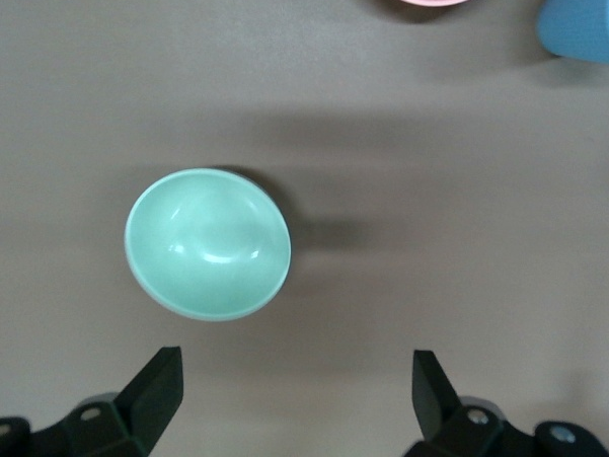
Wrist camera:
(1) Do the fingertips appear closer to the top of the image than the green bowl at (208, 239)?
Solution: no
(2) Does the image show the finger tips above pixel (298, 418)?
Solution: yes
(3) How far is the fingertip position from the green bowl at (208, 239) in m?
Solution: 0.229
